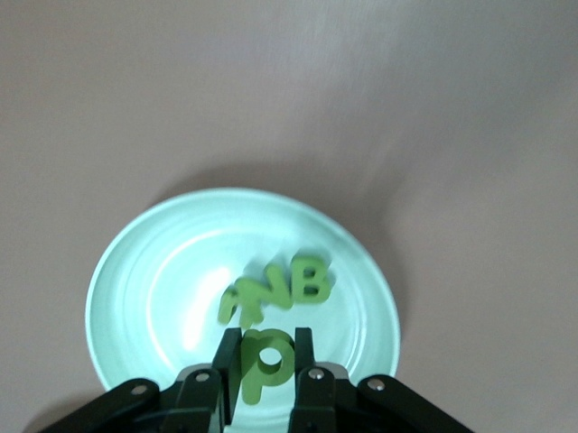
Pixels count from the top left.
3D distance between point (238, 111) and point (421, 110): 106 mm
depth of point (422, 72): 195 mm
the green plate at (125, 299) z-depth: 223 mm
